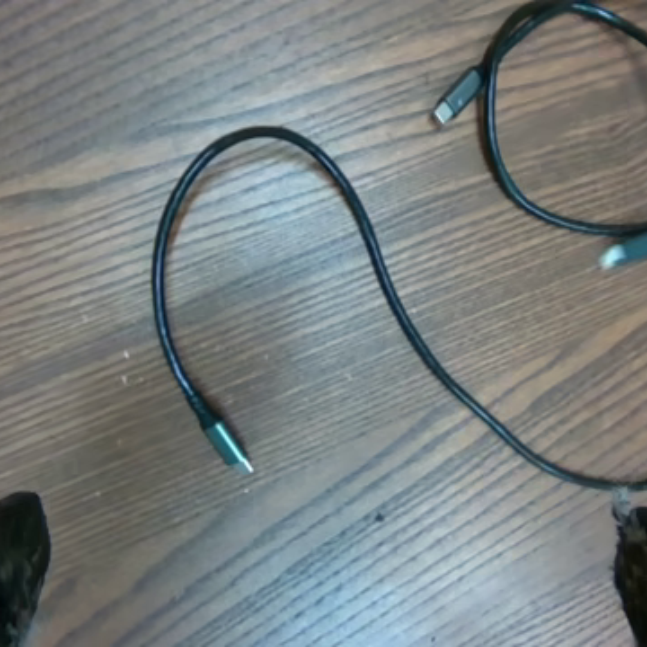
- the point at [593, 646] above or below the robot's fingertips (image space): below
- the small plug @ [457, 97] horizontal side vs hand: right
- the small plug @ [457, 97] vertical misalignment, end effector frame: 48 millimeters up
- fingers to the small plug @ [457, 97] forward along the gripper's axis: 212 millimeters
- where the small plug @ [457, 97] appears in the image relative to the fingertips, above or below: above
